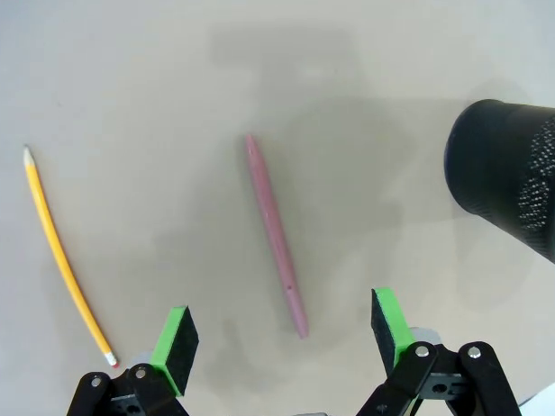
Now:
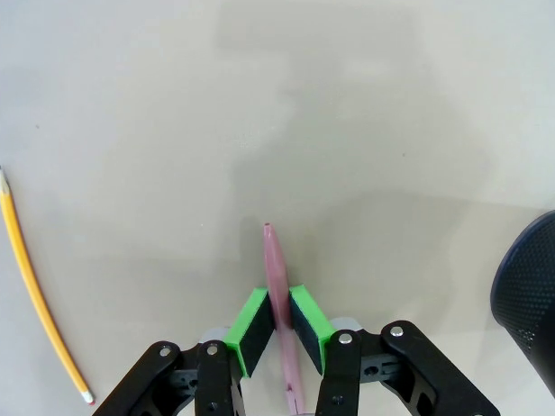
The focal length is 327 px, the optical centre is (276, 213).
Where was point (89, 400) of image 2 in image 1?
[112, 362]
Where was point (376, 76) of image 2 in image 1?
[304, 22]
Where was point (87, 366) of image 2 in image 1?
[109, 321]
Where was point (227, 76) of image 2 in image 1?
[201, 41]
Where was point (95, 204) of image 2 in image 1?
[110, 154]
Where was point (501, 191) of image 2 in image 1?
[425, 90]
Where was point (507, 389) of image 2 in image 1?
[500, 288]
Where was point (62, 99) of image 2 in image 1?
[79, 78]
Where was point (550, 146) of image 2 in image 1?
[460, 50]
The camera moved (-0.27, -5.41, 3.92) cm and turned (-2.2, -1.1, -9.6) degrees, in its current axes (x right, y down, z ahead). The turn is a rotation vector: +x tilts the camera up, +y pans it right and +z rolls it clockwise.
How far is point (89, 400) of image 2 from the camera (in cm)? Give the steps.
In image 1: (112, 362)
Lens distortion: too large to triangulate
Depth by eye ~ 19.6 cm
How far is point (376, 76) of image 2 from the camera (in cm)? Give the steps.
In image 1: (304, 22)
Lens distortion: too large to triangulate
Depth by eye ~ 11.6 cm
